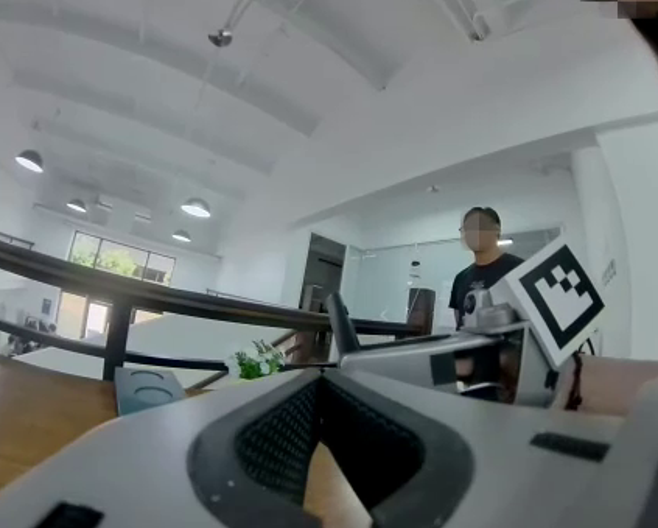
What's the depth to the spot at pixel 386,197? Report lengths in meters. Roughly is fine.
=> 2.29m, roughly.
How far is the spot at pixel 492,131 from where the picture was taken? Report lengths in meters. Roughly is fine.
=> It's about 1.36m away.
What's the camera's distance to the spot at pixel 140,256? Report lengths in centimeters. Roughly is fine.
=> I'd estimate 466cm.
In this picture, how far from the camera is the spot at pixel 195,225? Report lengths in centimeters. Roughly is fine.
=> Around 524cm.
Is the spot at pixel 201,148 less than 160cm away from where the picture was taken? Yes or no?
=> no
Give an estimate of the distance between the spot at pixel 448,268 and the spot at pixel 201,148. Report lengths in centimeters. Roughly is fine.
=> The distance is about 460cm.
